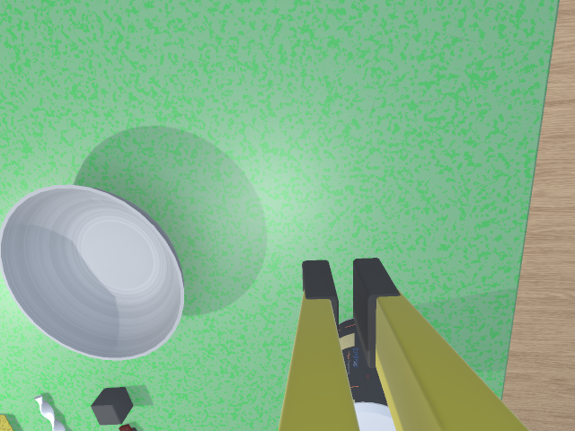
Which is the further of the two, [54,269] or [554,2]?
[54,269]

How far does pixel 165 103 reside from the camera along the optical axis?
13.13 inches

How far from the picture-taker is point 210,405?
1.468 feet

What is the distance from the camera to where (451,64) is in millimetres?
291

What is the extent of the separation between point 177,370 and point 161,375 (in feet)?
0.07

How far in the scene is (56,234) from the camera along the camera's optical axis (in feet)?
1.25

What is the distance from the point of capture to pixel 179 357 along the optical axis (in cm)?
43.0

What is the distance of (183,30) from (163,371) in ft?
1.13

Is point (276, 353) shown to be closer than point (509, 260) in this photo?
No

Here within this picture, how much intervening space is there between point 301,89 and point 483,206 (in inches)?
6.84

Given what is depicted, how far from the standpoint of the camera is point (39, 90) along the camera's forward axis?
0.35 meters

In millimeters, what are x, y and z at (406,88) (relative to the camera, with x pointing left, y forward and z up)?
(-90, 301, 96)

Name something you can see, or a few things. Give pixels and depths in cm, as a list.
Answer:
- block [112, 406]: 43.2 cm
- bowl [92, 271]: 40.1 cm

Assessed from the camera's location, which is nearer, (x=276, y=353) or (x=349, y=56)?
(x=349, y=56)

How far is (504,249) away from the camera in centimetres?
33.4

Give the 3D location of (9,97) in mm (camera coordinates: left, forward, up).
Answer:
(245, 353, 104)

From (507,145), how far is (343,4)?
16.2 centimetres

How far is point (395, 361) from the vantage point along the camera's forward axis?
0.08 meters
